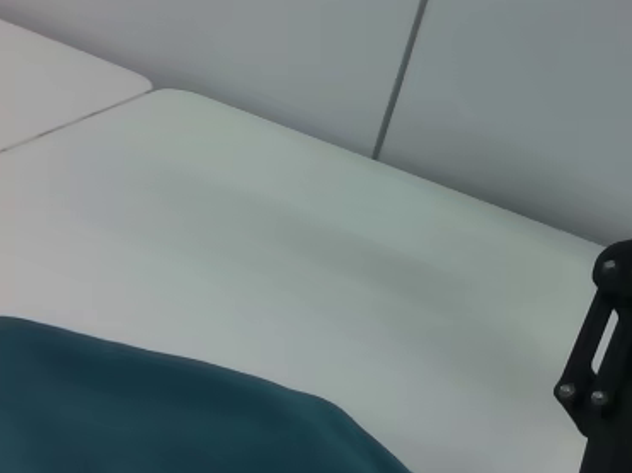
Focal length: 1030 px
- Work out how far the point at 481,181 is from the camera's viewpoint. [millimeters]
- Close to 786 millimeters.
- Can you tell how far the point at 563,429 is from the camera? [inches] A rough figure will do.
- Close to 20 inches.
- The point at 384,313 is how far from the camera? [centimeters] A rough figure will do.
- I'd estimate 57 centimeters.
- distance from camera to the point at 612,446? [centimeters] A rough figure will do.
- It's about 27 centimeters away.
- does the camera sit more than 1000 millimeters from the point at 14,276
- no
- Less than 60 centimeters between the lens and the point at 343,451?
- yes
